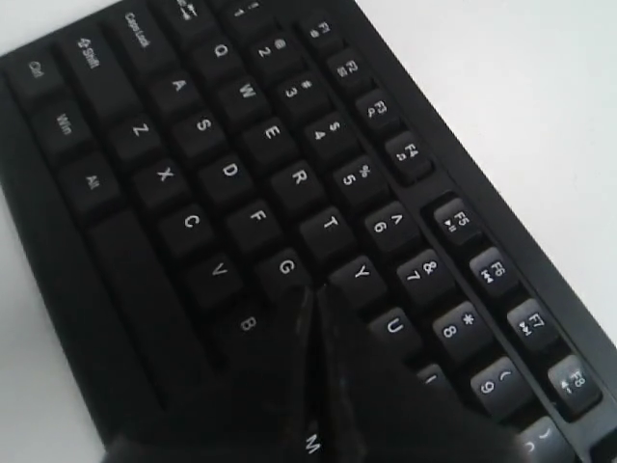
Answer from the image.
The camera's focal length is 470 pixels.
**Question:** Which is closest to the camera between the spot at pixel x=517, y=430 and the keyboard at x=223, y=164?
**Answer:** the spot at pixel x=517, y=430

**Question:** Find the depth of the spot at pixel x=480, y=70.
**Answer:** 193 mm

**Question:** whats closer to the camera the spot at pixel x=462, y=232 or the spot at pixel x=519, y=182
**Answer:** the spot at pixel x=462, y=232

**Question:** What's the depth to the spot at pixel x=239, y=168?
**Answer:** 157 mm

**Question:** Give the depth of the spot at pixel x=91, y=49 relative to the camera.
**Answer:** 169 mm

